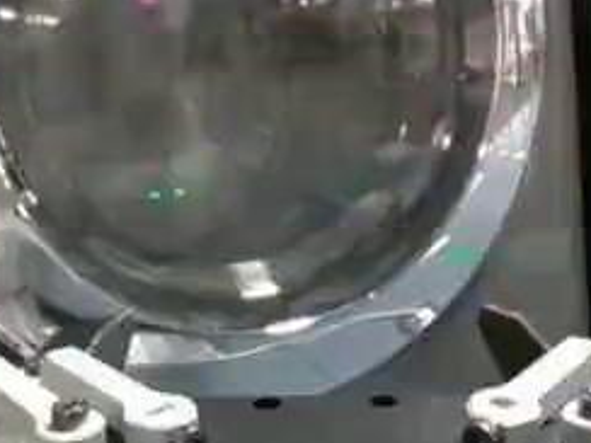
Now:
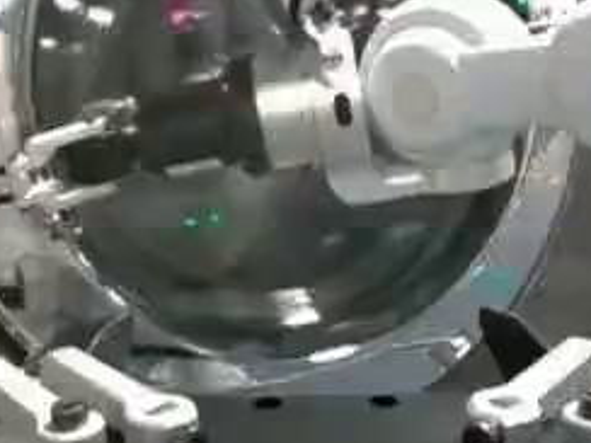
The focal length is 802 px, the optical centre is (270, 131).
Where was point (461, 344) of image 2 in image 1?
[426, 315]
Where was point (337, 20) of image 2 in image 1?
moved
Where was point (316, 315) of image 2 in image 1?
[276, 287]
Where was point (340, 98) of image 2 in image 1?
moved
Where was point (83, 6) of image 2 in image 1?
out of view
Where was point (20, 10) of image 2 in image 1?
out of view
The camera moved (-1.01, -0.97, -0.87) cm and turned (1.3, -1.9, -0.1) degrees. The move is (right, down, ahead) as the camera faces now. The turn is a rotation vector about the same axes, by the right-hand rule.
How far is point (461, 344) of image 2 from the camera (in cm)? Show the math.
In image 1: (426, 315)
Lens distortion: small
With the camera's turn undone = (426, 315) rotated by (-1.3, 1.9, 0.1) degrees = (454, 336)
Shift in y = 336 - 344 = -8 px, too small to triangulate
Depth by eye: about 65.1 cm
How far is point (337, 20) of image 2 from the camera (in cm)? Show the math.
In image 1: it moved, so can't triangulate
Depth by eye: about 42.3 cm
